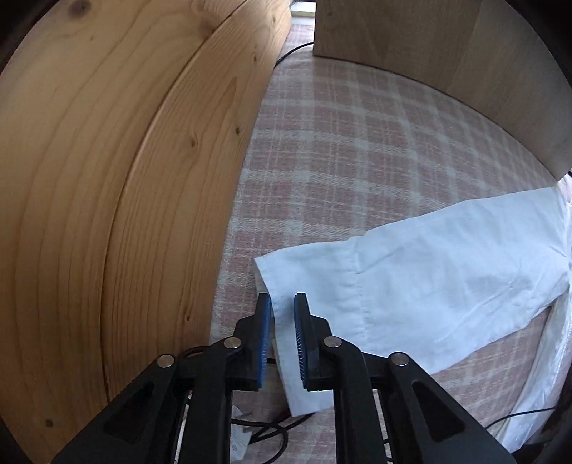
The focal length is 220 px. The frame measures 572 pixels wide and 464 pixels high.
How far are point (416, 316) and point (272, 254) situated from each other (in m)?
0.107

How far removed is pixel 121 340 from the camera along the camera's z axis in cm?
6.4

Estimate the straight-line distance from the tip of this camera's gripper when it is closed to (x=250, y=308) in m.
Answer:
0.024

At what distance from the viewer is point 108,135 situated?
0.050m

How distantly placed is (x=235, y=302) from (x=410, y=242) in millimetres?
125

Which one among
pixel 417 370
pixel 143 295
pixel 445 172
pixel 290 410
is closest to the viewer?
pixel 417 370

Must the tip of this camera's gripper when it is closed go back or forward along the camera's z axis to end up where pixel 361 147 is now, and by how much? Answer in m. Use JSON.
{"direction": "forward", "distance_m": 0.023}

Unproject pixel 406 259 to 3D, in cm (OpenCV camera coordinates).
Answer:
(8.3, 1.3, 13.1)

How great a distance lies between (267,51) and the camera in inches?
5.87

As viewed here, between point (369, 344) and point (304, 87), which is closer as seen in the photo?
point (369, 344)

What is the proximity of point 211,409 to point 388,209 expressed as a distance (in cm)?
15.4

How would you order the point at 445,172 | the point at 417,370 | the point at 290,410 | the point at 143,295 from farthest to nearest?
1. the point at 445,172
2. the point at 290,410
3. the point at 143,295
4. the point at 417,370

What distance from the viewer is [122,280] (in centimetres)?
6.6

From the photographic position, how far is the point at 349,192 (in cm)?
14.8

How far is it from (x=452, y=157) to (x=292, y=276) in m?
0.181

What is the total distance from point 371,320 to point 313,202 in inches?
3.45

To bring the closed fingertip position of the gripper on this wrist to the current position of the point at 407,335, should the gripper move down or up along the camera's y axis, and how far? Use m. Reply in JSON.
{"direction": "down", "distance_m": 0.029}

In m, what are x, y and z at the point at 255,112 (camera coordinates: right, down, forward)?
(-0.022, -0.102, 0.156)

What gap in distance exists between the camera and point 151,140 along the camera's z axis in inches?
2.78

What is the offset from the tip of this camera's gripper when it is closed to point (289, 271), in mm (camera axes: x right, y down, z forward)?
(4, -15, 5)

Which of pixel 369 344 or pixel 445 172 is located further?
pixel 445 172

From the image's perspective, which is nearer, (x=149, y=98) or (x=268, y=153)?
(x=149, y=98)

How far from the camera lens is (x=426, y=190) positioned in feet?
0.476

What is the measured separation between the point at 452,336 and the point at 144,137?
0.717 feet

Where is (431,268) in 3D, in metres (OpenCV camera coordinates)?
(0.104, 0.020, 0.128)

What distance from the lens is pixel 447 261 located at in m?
0.127

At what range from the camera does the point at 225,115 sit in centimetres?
11.7
